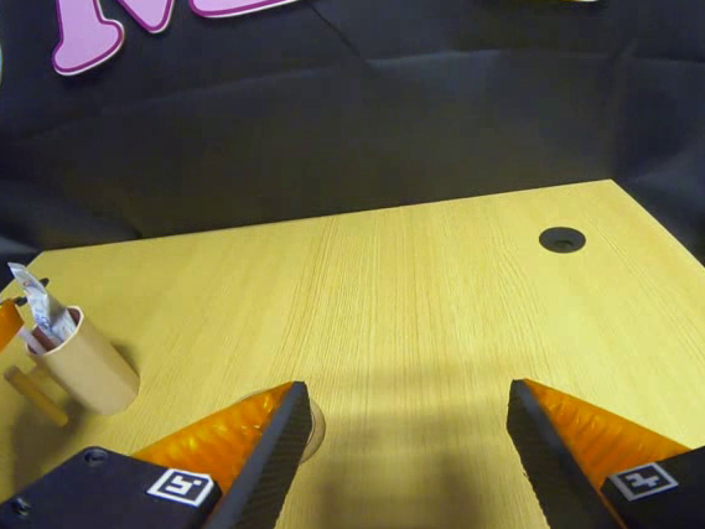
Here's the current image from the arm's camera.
Operator: What distance is the desktop at pixel (x=400, y=306) from the camera at (centimeters)? Reply in plain English.
Robot: Approximately 38.8 centimetres.
Operator: What distance is the cup at pixel (x=93, y=368) from the camera at (centimeters)? Reply in plain English.
Robot: Approximately 29.9 centimetres.
Operator: What distance is pixel (x=673, y=114) from the camera at (centimeters)? Reply in plain English.
Robot: Approximately 37.4 centimetres.
Operator: What distance is pixel (x=611, y=348) from the camera at (centimeters)? Reply in plain English.
Robot: Approximately 27.3 centimetres.
Operator: What distance is pixel (x=509, y=30) from the camera at (centimeters)? Reply in plain English.
Robot: Approximately 33.8 centimetres.
